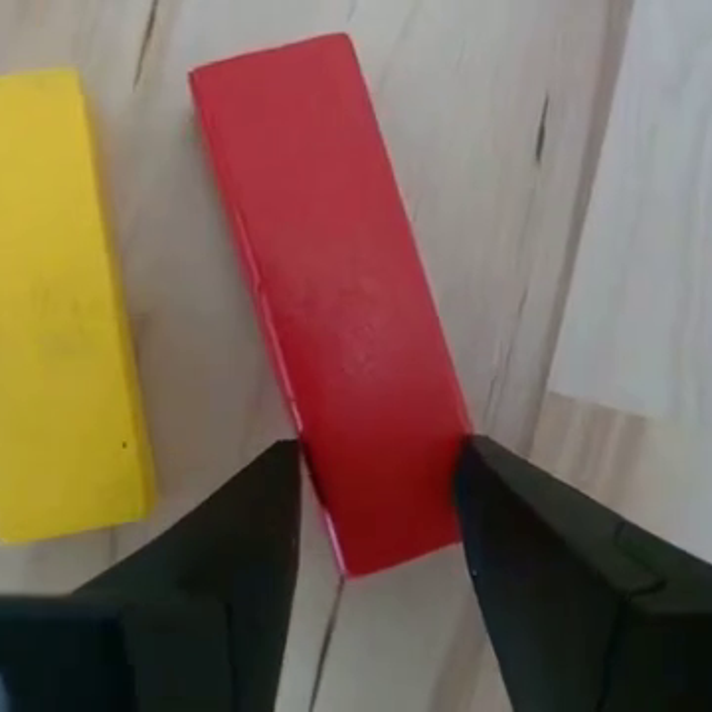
Along the image's horizontal, which way should someone push the yellow bar located at x=38, y=297 to move it toward the red bar located at x=343, y=297, right or left?
A: right
B: left
A
A box must be placed so both the yellow bar located at x=38, y=297 and the red bar located at x=343, y=297 are to its right in the image. Which one should it sit just beside, the red bar located at x=343, y=297 or the yellow bar located at x=38, y=297?
A: the red bar
B: the yellow bar
B
